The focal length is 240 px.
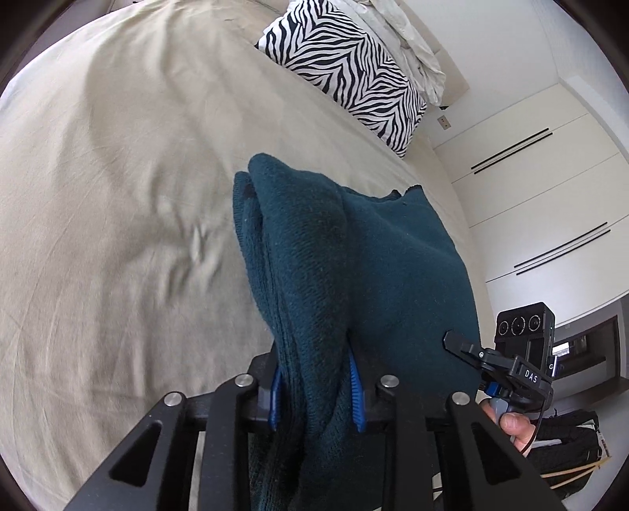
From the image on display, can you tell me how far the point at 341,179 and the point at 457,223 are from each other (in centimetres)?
80.9

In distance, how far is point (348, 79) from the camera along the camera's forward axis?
499 millimetres

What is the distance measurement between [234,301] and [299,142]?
245 millimetres

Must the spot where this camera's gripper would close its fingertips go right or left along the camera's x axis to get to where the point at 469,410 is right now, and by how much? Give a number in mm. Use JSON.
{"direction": "right", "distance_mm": 50}

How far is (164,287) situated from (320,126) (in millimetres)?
373

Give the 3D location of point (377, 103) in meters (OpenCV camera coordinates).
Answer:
(0.186, -0.504, 0.572)

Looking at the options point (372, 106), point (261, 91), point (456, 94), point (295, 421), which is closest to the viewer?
point (295, 421)

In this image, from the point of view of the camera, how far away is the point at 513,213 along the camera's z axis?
142.8 cm

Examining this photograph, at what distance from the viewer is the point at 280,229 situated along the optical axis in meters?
0.098

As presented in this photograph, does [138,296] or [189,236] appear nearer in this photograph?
[138,296]

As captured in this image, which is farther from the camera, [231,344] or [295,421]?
[231,344]

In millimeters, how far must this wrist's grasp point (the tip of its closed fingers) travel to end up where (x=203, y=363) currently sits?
94

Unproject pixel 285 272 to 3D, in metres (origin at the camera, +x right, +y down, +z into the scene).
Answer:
(-0.012, 0.000, 0.096)

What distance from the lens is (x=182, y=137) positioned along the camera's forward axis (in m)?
0.178

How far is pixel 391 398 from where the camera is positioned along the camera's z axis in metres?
0.070

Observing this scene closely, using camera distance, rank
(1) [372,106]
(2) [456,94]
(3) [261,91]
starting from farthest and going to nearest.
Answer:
(2) [456,94] → (1) [372,106] → (3) [261,91]

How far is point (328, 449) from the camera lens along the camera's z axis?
8.2 cm

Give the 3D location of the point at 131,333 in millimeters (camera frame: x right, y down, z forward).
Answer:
(-116, 38, 118)

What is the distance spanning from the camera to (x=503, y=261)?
4.919ft

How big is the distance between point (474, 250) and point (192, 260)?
1218 millimetres

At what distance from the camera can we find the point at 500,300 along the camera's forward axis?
148.9 centimetres

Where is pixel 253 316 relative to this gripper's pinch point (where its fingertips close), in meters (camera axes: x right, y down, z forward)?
(-0.053, 0.002, 0.073)

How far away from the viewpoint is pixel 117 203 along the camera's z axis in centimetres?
12.3

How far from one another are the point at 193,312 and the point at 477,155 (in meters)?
2.478

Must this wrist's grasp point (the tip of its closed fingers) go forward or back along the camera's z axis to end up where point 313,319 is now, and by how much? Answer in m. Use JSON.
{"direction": "back", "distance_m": 0.036}

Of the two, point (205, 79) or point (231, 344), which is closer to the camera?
point (231, 344)

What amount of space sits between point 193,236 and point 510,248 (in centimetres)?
209.0
